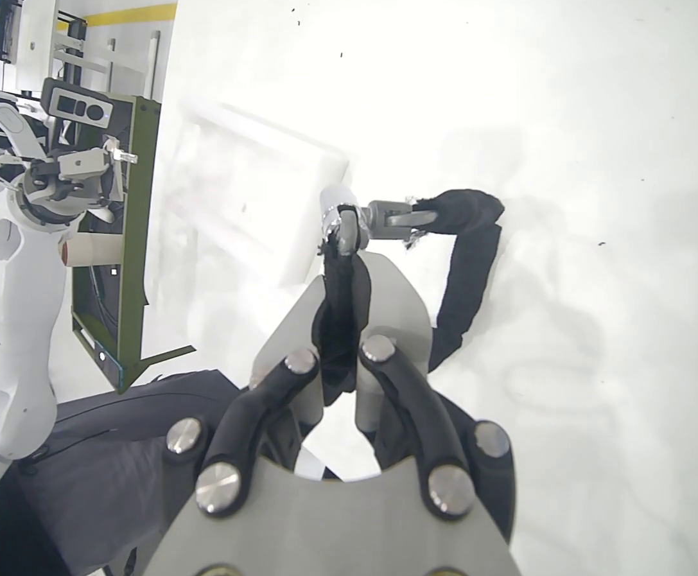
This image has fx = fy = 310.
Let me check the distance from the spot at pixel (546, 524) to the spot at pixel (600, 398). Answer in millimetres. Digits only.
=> 135
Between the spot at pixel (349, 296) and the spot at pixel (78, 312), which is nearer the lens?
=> spot at pixel (349, 296)
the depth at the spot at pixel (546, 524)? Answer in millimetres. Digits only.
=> 276
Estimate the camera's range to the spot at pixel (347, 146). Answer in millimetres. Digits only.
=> 327
